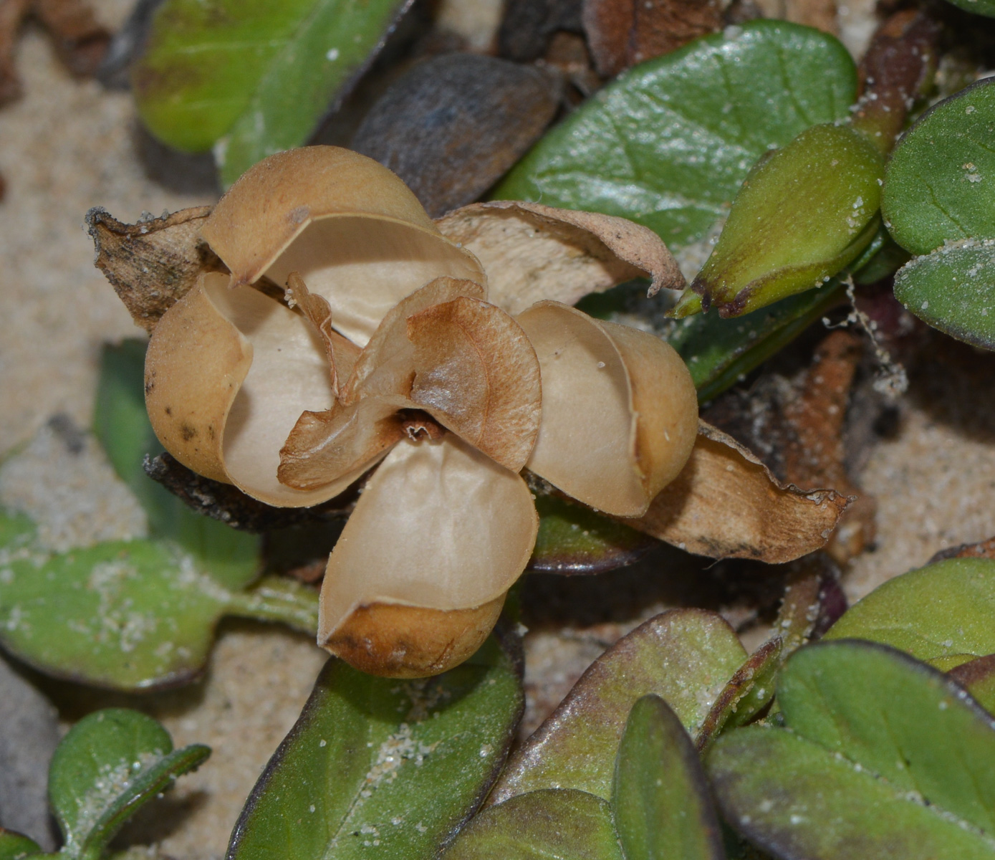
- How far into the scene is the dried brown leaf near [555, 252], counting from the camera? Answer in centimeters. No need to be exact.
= 7
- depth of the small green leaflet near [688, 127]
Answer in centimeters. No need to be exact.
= 8
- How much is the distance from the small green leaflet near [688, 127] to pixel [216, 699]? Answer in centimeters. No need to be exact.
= 4
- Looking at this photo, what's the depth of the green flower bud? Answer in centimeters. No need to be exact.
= 7
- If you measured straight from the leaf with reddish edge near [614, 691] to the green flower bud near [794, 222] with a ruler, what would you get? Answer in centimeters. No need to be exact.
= 2
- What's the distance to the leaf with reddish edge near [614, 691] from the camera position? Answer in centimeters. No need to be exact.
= 7
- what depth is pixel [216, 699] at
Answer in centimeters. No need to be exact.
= 8
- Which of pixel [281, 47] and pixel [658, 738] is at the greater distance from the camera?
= pixel [281, 47]
